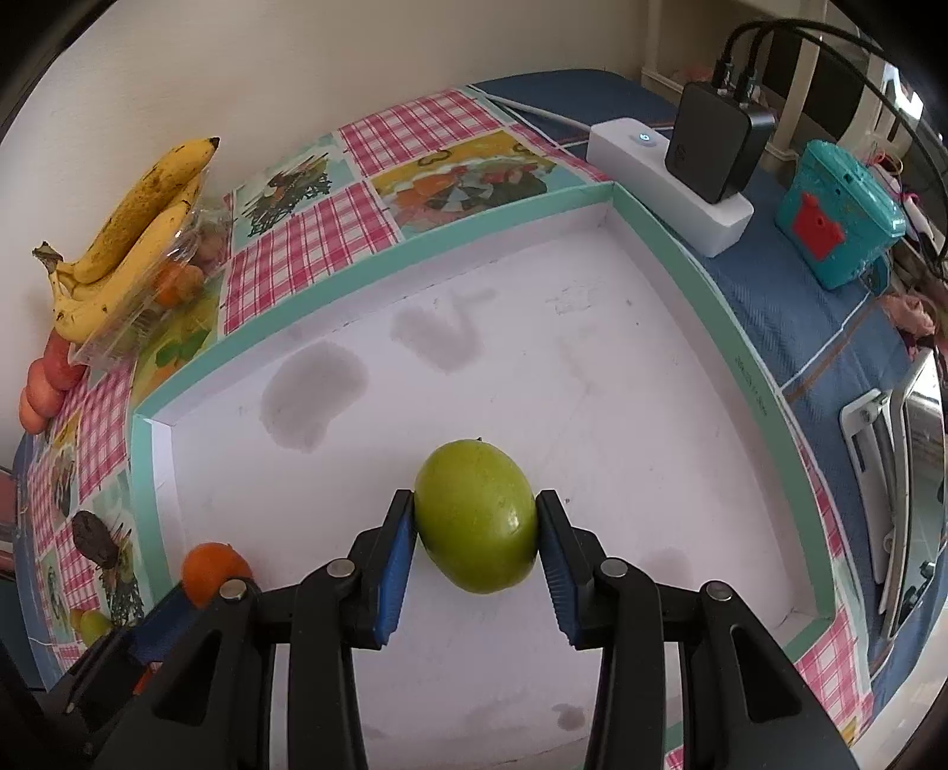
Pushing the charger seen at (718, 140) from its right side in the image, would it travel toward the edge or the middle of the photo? the middle
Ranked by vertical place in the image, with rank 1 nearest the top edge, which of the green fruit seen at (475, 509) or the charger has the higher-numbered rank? the green fruit
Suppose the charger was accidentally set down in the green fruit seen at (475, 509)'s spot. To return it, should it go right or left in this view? right
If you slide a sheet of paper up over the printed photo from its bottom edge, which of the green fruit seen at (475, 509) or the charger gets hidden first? the green fruit
